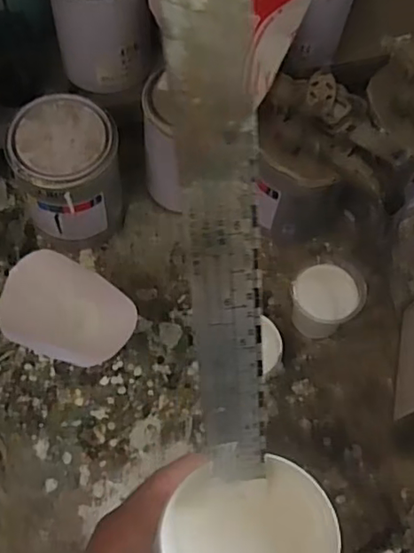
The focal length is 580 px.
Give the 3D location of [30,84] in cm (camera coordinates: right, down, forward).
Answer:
(-20.8, -22.5, 67.1)

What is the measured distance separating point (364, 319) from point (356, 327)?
0.041ft

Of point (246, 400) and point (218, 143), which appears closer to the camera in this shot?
point (218, 143)

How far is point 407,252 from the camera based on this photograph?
2.185 feet

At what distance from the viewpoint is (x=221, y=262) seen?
25.4 cm

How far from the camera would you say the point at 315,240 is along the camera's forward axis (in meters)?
0.67

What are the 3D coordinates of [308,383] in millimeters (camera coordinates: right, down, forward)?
(104, 111, 601)

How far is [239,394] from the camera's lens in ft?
0.95

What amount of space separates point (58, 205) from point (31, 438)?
0.762 feet

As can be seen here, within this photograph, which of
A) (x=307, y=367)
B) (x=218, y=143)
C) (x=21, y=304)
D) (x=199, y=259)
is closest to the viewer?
(x=218, y=143)

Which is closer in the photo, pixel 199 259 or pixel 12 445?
pixel 199 259

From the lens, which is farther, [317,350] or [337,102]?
[317,350]

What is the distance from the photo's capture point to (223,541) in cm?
31.4

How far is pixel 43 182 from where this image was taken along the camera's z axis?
534mm

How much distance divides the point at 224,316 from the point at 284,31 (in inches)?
14.73

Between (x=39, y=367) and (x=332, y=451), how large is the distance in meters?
0.31

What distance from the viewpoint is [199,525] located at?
0.32 m

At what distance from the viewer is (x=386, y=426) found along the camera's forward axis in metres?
0.58

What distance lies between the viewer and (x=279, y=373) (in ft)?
1.98

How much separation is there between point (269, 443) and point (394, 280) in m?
0.23

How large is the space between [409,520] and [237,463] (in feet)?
1.06

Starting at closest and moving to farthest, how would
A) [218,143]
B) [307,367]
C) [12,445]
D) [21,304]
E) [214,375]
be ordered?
[218,143] < [214,375] < [21,304] < [12,445] < [307,367]

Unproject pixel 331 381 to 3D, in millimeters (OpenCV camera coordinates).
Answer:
(128, 109, 604)
